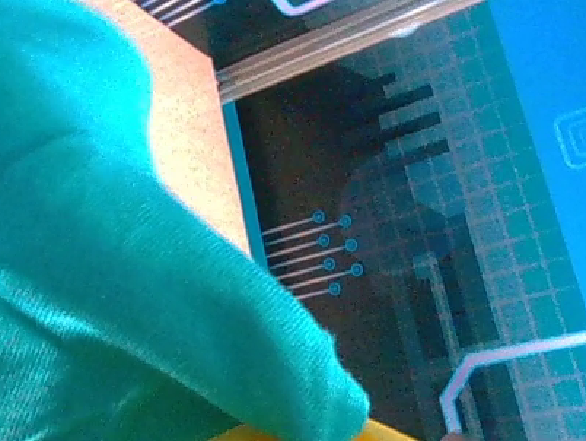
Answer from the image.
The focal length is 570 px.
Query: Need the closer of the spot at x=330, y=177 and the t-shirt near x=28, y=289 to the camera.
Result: the t-shirt near x=28, y=289
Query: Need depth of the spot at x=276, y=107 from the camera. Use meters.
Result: about 0.907 m
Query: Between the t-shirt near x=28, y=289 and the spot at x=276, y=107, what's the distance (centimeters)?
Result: about 84.0 cm
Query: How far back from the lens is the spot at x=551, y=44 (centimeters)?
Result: about 75.2 cm
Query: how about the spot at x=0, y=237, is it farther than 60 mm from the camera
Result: yep
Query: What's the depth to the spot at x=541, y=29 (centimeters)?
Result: about 76.0 cm
